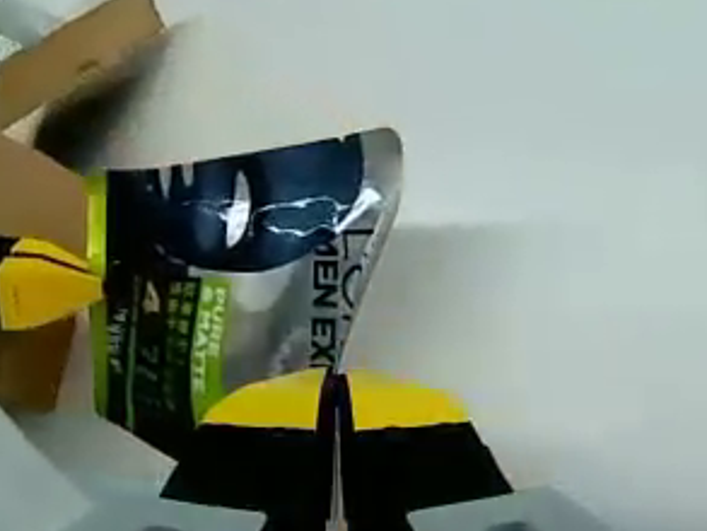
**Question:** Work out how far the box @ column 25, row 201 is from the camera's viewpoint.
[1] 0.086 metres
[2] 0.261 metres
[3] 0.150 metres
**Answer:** 2

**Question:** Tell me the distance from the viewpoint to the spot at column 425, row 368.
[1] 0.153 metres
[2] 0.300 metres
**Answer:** 1

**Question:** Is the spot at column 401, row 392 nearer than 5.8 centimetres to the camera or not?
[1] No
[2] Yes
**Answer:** 1

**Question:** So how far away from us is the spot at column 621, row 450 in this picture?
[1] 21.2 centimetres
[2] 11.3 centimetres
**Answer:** 2

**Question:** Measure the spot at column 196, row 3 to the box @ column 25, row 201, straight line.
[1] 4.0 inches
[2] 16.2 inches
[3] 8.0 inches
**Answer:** 3

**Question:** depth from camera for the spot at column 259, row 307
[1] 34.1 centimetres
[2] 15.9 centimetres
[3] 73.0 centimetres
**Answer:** 2

